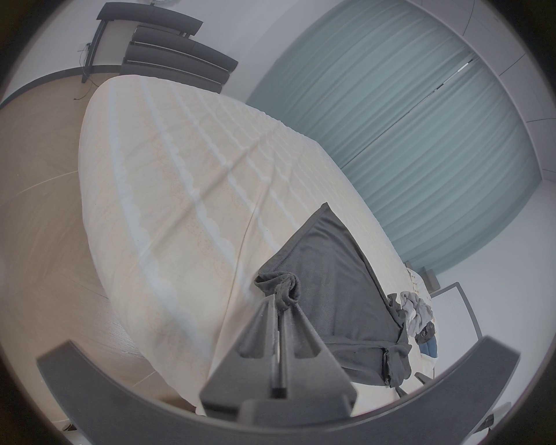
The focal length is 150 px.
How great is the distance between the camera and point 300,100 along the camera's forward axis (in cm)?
150.6

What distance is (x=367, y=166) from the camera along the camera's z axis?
137.3cm

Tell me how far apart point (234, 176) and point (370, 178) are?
1.613 m

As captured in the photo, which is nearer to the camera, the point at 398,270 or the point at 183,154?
the point at 183,154

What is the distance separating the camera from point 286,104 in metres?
1.605

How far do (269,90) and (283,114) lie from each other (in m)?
0.451

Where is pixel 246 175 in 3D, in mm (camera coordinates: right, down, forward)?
(-54, -85, 255)

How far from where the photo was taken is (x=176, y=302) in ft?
0.339

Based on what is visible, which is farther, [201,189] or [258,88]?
[258,88]

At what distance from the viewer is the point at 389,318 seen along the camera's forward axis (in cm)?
32.8

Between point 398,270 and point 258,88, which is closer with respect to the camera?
point 398,270

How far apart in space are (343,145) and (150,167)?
174.1 cm

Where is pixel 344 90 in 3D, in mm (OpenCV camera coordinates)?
(737, -1445, 1214)

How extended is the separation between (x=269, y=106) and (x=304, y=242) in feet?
7.244

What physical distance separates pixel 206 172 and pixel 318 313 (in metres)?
0.251

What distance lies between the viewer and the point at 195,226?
150 millimetres

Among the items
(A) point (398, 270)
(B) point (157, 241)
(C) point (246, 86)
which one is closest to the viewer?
(B) point (157, 241)

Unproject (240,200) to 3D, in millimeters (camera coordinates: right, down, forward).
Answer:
(-53, -34, 215)

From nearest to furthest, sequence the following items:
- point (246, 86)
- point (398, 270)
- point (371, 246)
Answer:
point (371, 246) < point (398, 270) < point (246, 86)

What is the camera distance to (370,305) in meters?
0.291

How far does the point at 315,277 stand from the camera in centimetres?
21.9

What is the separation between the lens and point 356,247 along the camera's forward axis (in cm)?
38.9

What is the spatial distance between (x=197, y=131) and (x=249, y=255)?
0.796 ft
